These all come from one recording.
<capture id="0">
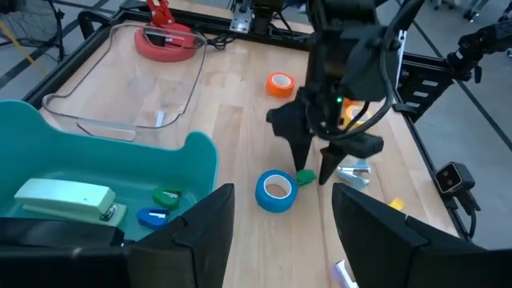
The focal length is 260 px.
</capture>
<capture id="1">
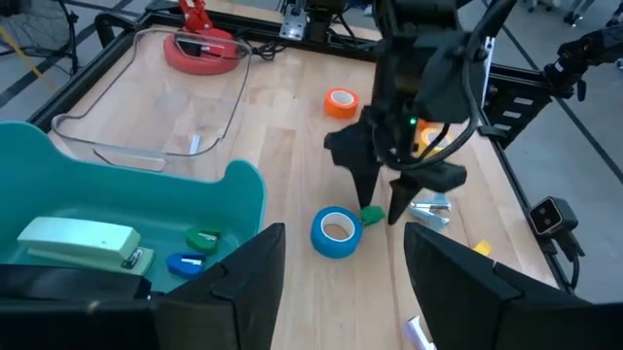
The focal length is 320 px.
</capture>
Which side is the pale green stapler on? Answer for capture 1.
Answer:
Left.
